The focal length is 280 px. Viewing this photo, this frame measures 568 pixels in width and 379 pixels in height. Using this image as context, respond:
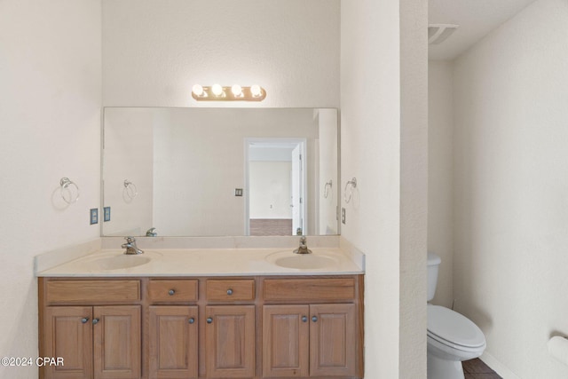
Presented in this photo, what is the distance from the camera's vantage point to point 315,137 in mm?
2178

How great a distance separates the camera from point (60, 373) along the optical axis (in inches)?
62.2

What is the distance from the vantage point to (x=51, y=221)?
1.67 meters

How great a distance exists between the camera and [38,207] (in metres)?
1.59

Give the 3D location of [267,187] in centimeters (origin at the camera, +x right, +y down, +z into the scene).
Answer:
(-13, -1, 223)

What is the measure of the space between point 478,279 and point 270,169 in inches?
70.0

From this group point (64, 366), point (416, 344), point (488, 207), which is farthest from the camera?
point (488, 207)

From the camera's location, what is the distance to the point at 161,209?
2.14 meters

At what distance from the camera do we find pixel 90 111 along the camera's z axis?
6.59 feet

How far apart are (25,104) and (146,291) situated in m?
1.22

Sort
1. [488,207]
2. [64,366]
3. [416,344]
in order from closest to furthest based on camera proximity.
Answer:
[416,344], [64,366], [488,207]

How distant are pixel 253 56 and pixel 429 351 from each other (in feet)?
7.61

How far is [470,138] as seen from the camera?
7.13 ft

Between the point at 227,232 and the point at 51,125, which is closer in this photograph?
the point at 51,125

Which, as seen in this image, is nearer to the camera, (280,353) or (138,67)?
(280,353)

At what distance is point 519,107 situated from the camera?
1.77 meters

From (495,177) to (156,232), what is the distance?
2499mm

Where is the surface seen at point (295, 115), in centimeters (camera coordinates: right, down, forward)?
(9, -57, 217)

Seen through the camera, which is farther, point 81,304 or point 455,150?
point 455,150

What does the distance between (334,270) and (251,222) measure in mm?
805

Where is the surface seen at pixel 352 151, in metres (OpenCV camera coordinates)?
(0.45, -0.25, 1.83)

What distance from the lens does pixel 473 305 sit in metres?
2.14

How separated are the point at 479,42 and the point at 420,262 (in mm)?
1884
